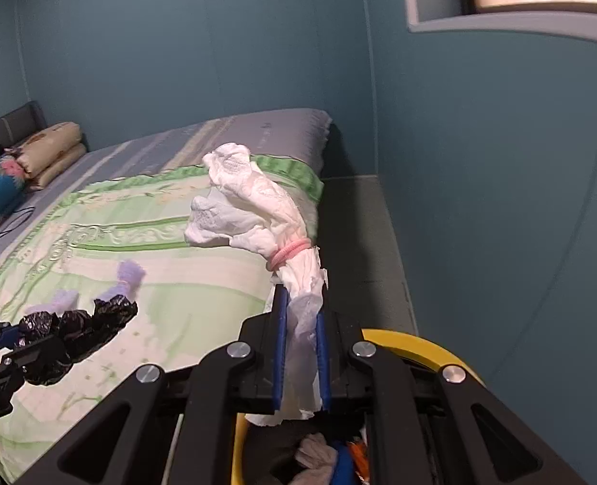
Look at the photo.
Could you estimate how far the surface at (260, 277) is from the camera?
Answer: 18.1in.
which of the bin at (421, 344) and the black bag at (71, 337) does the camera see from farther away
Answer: The bin.
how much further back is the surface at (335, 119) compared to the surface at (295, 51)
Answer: 8.9in.
